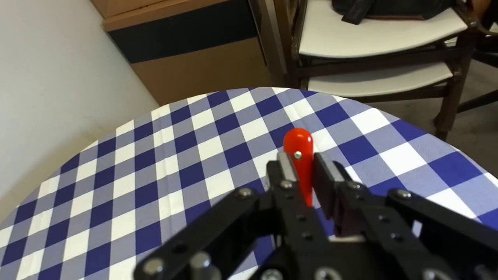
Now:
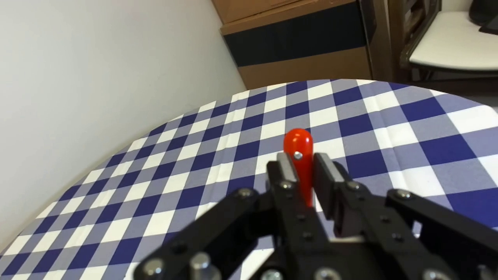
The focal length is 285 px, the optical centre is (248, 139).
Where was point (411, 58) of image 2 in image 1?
[300, 51]
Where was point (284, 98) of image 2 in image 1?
[209, 111]
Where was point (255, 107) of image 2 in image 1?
[182, 124]
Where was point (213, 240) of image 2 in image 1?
on the gripper
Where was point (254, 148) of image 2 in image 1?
[198, 172]
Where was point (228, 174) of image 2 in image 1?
[180, 205]
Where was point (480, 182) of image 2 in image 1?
[385, 174]
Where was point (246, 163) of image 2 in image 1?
[195, 189]
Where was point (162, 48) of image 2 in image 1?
[37, 60]
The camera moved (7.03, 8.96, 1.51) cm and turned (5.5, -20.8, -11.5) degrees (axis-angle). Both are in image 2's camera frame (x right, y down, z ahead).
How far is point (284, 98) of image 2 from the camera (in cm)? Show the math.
Same point in image 1: (209, 111)
Lens distortion: small
Corrected for the turn = (209, 111) rotated by (-5.5, 20.8, 11.5) degrees = (317, 142)
Disparity in y = 142 − 98 = 44 px
Pixels from centre = 142 − 139 = 3 px
Depth = (focal length × move down − pixels from centre × move ahead) ÷ disparity = (285 × 8.96 − 3 × 1.51) ÷ 44 = (2553.6 − 4.53) ÷ 44 = 2549.07 ÷ 44 = 57.9 cm
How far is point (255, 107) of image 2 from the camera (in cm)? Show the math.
Same point in image 1: (182, 124)
Lens distortion: small
Corrected for the turn = (182, 124) rotated by (-5.5, 20.8, 11.5) degrees = (288, 149)
Disparity in y = 149 − 107 = 42 px
Pixels from centre = 149 − 139 = 10 px
Depth = (focal length × move down − pixels from centre × move ahead) ÷ disparity = (285 × 8.96 − 10 × 1.51) ÷ 42 = (2553.6 − 15.1) ÷ 42 = 2538.5 ÷ 42 = 60.4 cm
